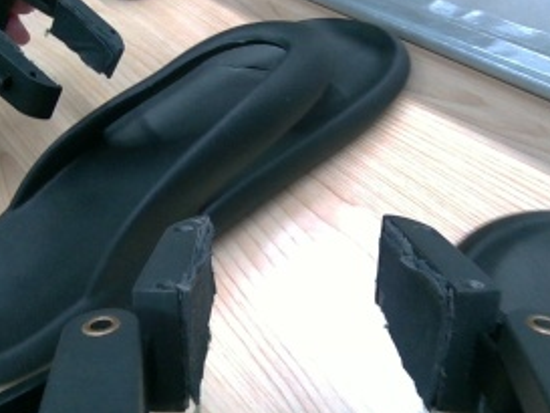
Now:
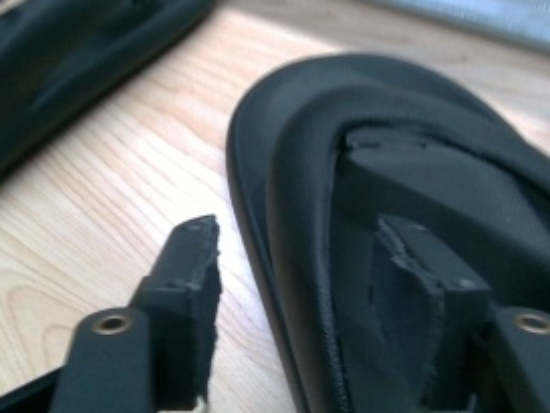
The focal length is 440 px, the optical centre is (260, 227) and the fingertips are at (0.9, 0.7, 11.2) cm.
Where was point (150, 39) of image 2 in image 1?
[332, 135]
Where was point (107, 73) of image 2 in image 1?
[283, 173]
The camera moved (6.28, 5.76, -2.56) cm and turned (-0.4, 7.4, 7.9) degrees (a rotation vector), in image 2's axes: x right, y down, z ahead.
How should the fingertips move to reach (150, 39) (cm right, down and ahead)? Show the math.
Match in image 1: (332, 135)
Lens distortion: small
Without the rotation = (332, 135) rotated by (0.4, -7.4, -7.9) degrees = (261, 128)
Parallax in x = 261 - 150 = 111 px
Pixels from centre = 261 - 260 = 1 px
Depth = (focal length × move right - pixels from centre × move ahead) / parallax = (440 × 6.28 - 1 × (-2.56)) / 111 = (2763.2 - (-2.56)) / 111 = 2765.76 / 111 = 24.9 cm
Right of the camera = (x - centre x) × depth / focal length = (150 - 260) × 24.9 / 440 = -6.2 cm
Down from the camera = (y - centre y) × depth / focal length = (39 - 227) × 24.9 / 440 = -10.6 cm
From the fingertips = (right, down, depth) - fingertips = (-6.2, -10.6, 24.9) - (0.9, 0.7, 11.2) = (-7.1, -11.3, 13.7) cm
Between the fingers? no
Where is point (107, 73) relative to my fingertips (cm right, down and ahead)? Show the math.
Match in image 1: (283, 173)
Lens distortion: small
Without the rotation = (283, 173) rotated by (0.4, -7.4, -7.9) degrees = (218, 171)
Parallax in x = 218 - 107 = 111 px
Pixels from centre = 218 - 260 = -42 px
Depth = (focal length × move right - pixels from centre × move ahead) / parallax = (440 × 6.28 - (-42) × (-2.56)) / 111 = (2763.2 - 107.52) / 111 = 2655.68 / 111 = 23.9 cm
Right of the camera = (x - centre x) × depth / focal length = (107 - 260) × 23.9 / 440 = -8.3 cm
Down from the camera = (y - centre y) × depth / focal length = (73 - 227) × 23.9 / 440 = -8.4 cm
From the fingertips = (right, down, depth) - fingertips = (-8.3, -8.4, 23.9) - (0.9, 0.7, 11.2) = (-9.2, -9.1, 12.7) cm
Between the fingers? no
